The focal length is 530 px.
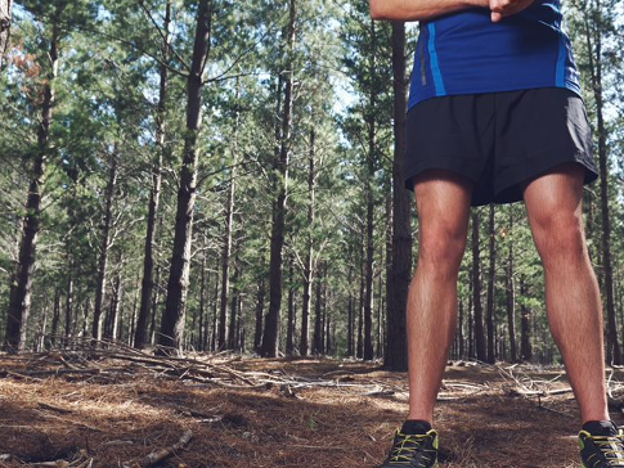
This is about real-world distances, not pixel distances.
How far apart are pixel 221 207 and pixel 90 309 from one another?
25.8 m

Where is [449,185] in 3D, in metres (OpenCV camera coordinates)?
(0.51, -0.18, 1.93)

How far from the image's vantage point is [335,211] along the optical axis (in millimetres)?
18682

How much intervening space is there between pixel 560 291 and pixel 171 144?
915 centimetres

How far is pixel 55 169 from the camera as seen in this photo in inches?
498

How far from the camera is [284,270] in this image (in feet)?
69.2

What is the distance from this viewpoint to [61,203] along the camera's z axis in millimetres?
14333

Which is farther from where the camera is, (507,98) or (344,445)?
(344,445)

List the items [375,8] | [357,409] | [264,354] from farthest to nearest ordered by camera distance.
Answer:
[264,354] → [357,409] → [375,8]

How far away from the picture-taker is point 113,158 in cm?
1567

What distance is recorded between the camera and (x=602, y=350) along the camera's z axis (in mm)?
1776

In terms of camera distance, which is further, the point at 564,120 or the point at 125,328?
the point at 125,328

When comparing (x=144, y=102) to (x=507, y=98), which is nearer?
(x=507, y=98)

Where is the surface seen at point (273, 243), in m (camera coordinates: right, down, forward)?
(-1.02, 0.27, 14.70)

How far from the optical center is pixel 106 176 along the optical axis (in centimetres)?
1693

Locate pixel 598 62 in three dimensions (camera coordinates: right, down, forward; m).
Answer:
(8.30, -4.97, 14.74)

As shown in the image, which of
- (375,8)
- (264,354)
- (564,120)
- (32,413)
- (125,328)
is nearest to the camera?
(564,120)

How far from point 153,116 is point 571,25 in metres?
12.4

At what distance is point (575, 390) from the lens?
1.79 meters

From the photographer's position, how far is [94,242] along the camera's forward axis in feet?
62.0

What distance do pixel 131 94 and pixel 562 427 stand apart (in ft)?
32.3

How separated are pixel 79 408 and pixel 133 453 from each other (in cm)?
104

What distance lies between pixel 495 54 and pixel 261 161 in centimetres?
1347
